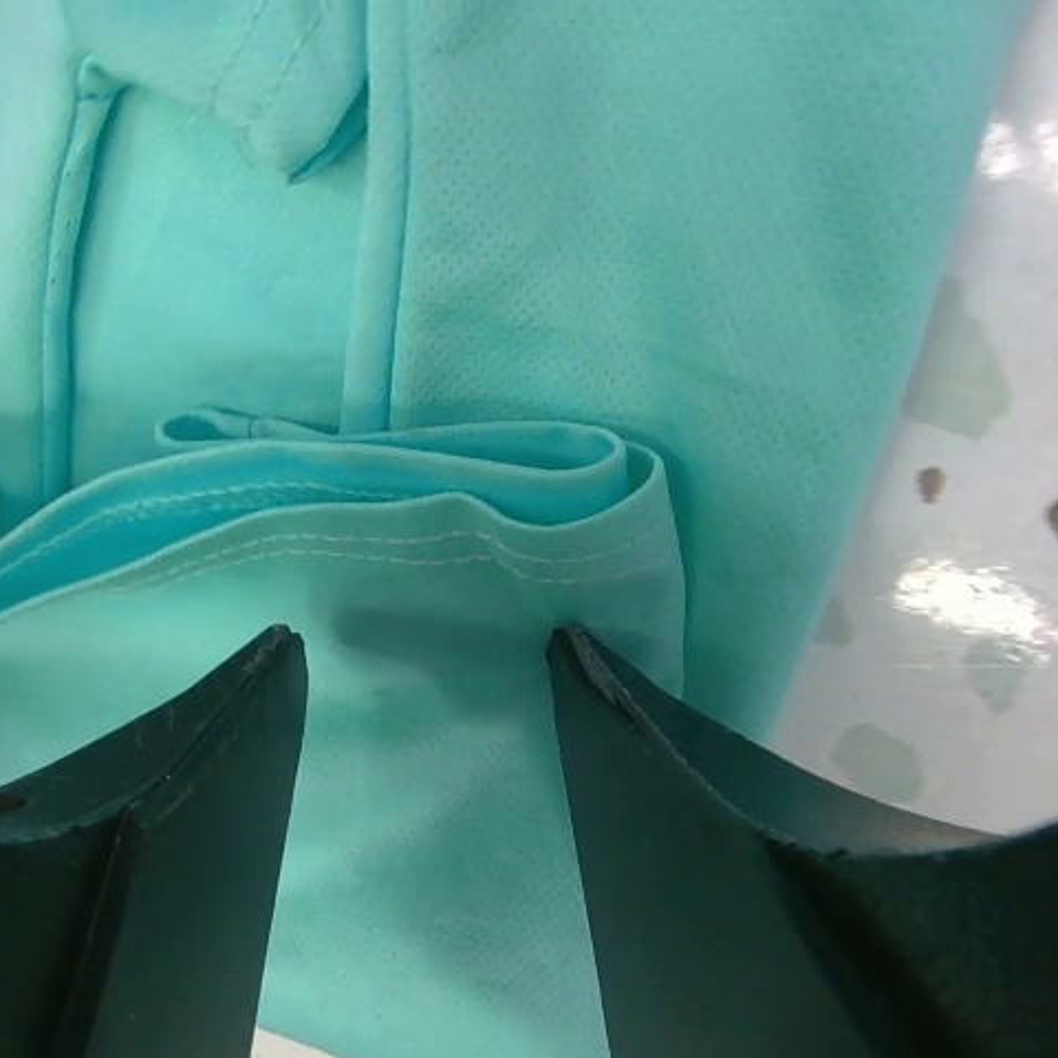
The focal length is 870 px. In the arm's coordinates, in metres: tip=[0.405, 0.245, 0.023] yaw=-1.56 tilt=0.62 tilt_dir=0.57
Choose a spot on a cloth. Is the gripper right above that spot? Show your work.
Cloth: pixel (351, 320)
Going straight down, the gripper lands at: (425, 646)
Error right in the picture ~ -0.013 m
Error up in the picture ~ 0.054 m
Picture right, in the arm's axes = (cos(yaw), sin(yaw)) = (cos(-1.56), sin(-1.56)) = (0.011, -1.000)
Picture up, in the arm's axes = (-sin(yaw), cos(yaw)) = (1.000, 0.011)
Move = error right * picture right + error up * picture up = -0.013 * (0.011, -1.000) + 0.054 * (1.000, 0.011) = (0.054, 0.014) m
Target = tip + move = (0.405, 0.245) + (0.054, 0.014) = (0.459, 0.259) m
Distance to move = sqrt(0.054**2 + 0.014**2) = 0.056 m
Lined up (within 0.02 m)? 0.056 >= 0.02, so no
